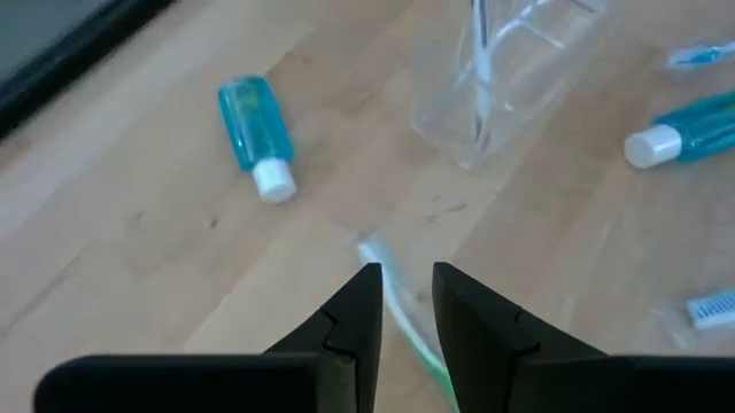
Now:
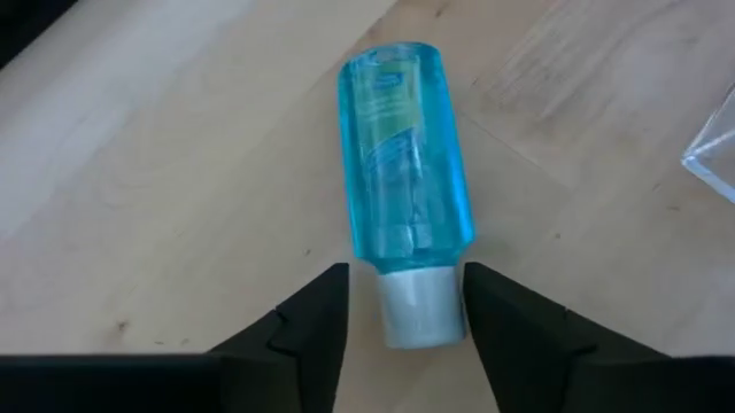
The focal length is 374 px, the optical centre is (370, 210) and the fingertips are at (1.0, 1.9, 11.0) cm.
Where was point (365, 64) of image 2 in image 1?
[231, 86]
